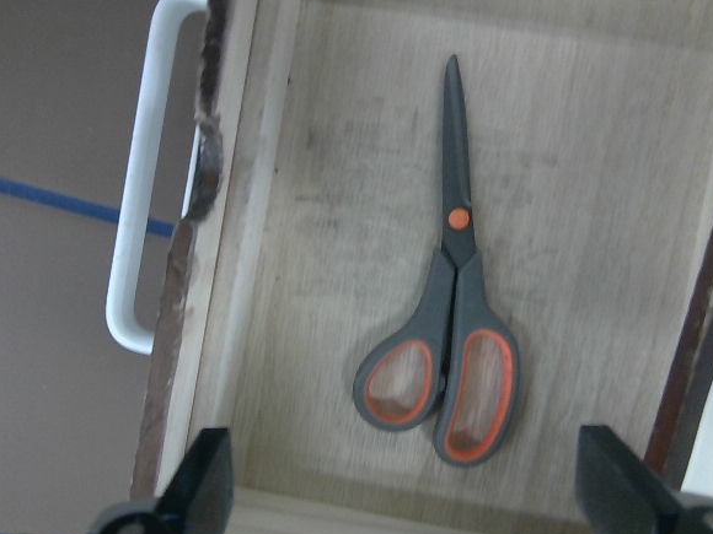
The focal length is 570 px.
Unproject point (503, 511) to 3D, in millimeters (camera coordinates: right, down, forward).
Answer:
(69, 116, 267)

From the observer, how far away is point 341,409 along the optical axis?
10.67 inches

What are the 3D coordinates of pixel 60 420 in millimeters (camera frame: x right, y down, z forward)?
(-192, 100, 368)

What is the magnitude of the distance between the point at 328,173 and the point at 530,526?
0.193 m

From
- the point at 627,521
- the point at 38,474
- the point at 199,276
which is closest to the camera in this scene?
the point at 627,521

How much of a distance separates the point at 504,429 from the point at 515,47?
0.586 ft

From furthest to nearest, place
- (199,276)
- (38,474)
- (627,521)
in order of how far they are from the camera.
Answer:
(38,474)
(199,276)
(627,521)

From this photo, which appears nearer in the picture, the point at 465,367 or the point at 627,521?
the point at 627,521

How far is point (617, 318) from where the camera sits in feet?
0.859

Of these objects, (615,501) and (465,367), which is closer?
(615,501)

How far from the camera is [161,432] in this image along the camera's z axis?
0.212m

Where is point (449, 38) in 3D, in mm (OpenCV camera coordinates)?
(44, -109, 271)

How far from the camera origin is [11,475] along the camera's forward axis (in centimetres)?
36.6

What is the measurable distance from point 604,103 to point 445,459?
0.182 m

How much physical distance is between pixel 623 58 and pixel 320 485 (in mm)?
248

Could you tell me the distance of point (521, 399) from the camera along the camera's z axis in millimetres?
264

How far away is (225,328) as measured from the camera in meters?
0.245

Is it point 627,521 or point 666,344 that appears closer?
point 627,521

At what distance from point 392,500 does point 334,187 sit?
152 millimetres

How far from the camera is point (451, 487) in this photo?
0.267 metres

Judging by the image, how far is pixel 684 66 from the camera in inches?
10.45

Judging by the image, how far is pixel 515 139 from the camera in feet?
0.881

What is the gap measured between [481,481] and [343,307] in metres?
0.105
